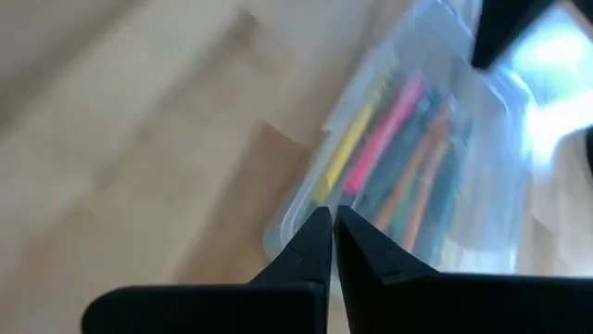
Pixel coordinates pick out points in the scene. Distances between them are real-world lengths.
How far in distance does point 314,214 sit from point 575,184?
0.39 metres

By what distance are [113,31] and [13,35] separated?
3.6cm

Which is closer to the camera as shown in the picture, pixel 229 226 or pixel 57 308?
pixel 57 308

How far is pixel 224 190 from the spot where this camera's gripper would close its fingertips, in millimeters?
64

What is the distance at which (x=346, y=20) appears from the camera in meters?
0.22

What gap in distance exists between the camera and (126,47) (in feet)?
0.47

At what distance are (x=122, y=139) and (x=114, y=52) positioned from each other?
43mm

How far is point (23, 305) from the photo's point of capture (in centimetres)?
10.6

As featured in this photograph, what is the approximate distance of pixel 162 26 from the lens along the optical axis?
0.15 metres

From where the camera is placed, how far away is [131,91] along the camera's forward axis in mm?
141

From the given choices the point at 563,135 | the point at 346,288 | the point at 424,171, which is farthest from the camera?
the point at 563,135

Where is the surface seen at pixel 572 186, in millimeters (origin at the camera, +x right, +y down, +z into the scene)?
(302, 19, 335)

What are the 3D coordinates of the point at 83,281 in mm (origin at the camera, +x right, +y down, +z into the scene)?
(-85, 44, 116)

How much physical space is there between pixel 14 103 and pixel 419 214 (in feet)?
0.73

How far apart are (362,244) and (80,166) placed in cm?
12.0

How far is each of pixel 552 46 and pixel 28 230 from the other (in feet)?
1.87

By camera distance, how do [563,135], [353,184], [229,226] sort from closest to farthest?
[229,226], [353,184], [563,135]

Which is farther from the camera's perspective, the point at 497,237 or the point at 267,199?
the point at 497,237

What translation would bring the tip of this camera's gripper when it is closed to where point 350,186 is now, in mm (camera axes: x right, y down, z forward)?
(20, -8, 79)

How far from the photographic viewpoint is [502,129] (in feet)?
0.96

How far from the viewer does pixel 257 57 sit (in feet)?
0.58

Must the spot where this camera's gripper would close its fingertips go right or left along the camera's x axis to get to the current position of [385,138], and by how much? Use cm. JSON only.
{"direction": "right", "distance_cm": 4.8}

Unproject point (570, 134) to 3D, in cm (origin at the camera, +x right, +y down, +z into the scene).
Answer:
(32.9, -4.3, 36.7)

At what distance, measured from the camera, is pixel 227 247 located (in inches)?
5.67

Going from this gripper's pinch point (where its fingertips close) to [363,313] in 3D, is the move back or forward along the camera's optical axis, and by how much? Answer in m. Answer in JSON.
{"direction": "back", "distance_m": 0.041}

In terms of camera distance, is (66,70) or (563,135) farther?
(563,135)

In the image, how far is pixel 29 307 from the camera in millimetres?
107
